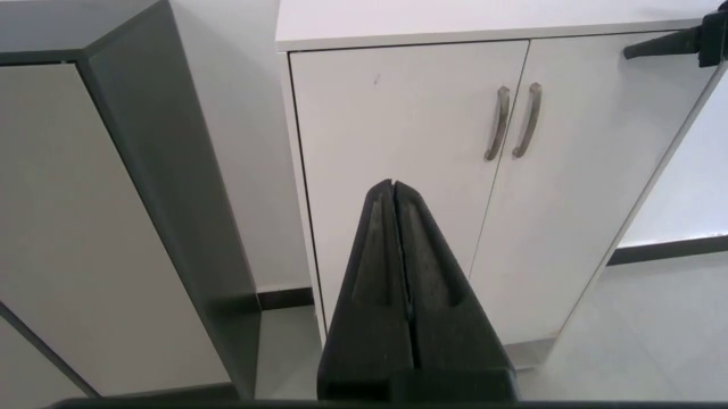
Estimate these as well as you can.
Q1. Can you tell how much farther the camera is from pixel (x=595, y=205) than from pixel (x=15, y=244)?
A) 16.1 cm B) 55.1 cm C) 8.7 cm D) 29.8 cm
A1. C

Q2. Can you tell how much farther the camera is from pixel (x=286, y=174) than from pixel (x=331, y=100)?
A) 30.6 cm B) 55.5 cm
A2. A

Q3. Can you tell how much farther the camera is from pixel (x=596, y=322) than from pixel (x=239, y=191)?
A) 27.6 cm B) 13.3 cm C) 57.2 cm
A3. B

